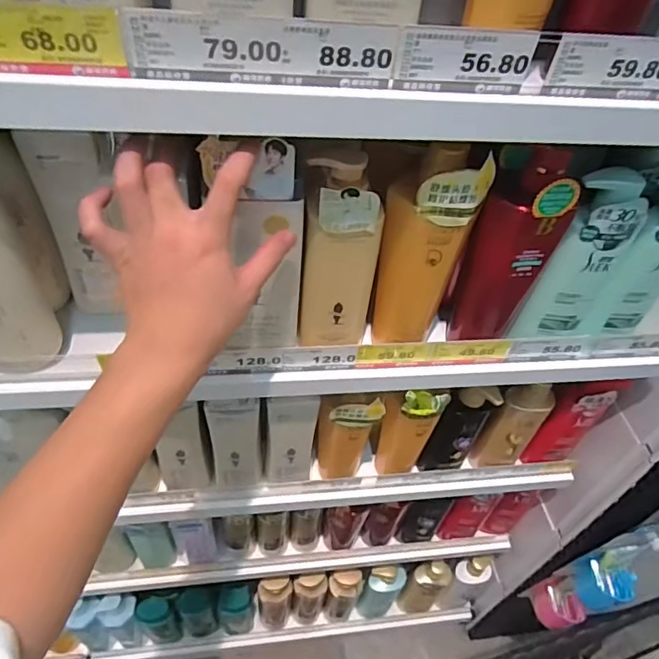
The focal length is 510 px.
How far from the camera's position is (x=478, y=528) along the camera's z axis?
1.034 m

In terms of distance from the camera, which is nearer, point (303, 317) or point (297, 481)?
point (303, 317)

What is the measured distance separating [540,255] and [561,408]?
1.128 ft

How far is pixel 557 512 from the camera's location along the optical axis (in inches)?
36.70

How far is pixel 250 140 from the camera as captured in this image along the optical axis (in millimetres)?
368

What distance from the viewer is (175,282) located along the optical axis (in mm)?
349

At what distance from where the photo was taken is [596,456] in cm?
81.9

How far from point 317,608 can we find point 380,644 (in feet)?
0.856

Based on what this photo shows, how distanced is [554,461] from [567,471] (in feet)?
0.118

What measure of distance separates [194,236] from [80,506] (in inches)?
7.37

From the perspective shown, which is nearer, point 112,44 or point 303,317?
point 112,44

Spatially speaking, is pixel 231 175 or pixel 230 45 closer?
pixel 230 45

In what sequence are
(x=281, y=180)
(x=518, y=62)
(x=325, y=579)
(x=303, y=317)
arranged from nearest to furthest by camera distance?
1. (x=518, y=62)
2. (x=281, y=180)
3. (x=303, y=317)
4. (x=325, y=579)

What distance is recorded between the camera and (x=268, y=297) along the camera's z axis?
48.1 centimetres

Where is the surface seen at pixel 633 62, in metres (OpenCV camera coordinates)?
(0.209, -0.183, 0.349)

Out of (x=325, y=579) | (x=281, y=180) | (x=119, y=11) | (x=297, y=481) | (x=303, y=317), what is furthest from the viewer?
(x=325, y=579)

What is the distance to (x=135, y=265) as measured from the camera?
35.5 cm

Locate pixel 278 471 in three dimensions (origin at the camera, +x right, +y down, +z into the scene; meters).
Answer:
(-0.072, 0.201, 0.720)

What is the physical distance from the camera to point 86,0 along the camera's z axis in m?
0.287

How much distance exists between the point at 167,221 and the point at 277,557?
0.840 m

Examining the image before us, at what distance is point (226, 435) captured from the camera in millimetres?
656

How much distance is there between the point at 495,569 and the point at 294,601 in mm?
460

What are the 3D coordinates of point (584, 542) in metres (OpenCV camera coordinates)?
(0.436, 0.364, 0.869)
